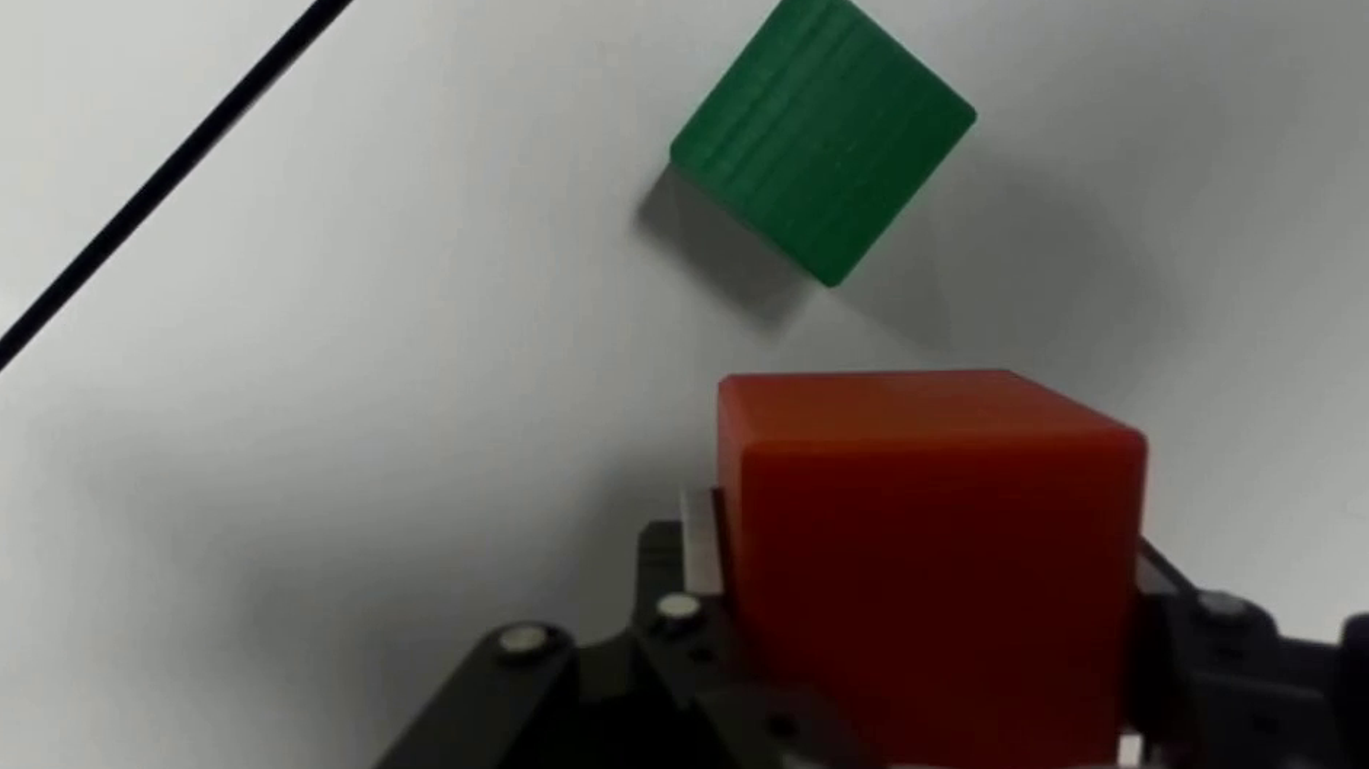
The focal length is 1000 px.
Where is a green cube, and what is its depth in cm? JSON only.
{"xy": [825, 128], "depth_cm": 21.8}
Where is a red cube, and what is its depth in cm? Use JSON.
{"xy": [928, 561], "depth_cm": 13.0}
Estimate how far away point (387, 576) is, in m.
0.293
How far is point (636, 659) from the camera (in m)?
0.126
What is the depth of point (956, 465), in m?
0.127
